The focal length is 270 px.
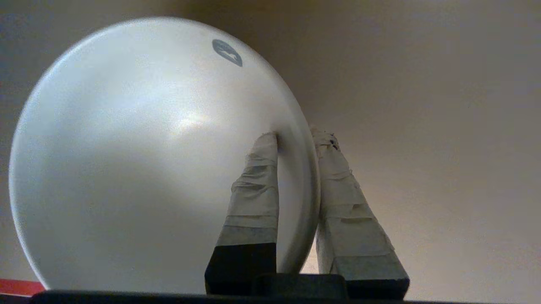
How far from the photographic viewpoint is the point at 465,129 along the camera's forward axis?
6.59 inches

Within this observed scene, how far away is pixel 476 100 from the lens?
0.545 ft

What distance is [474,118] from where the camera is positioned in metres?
0.167

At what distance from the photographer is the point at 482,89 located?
0.165 meters

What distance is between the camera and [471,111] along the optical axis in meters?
0.167

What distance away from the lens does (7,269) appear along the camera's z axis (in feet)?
0.568
